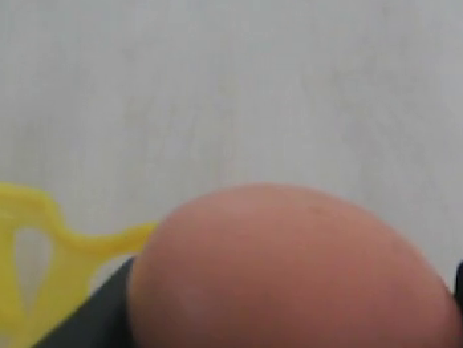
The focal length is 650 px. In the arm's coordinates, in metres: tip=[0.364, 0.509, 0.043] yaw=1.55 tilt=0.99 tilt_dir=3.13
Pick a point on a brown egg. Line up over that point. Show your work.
Brown egg: at (301, 332)
Going straight down, the gripper lands at: (308, 307)
Gap right in the image ~ -0.001 m
Gap up in the image ~ -0.013 m
Image right, in the arm's axes = (cos(yaw), sin(yaw)) = (cos(1.55), sin(1.55)) = (0.021, 1.000)
Image up, in the arm's axes = (-sin(yaw), cos(yaw)) = (-1.000, 0.021)
Move = gap right * image right + gap up * image up = -0.001 * (0.021, 1.000) + (-0.013) * (-1.000, 0.021) = (0.013, -0.001) m
Goal = tip + move = (0.364, 0.509) + (0.013, -0.001) = (0.377, 0.508) m
Length of the move = sqrt(0.013**2 + (-0.001)**2) = 0.013 m
Lined up before moving (within 0.02 m)? 0.013 < 0.02, so yes
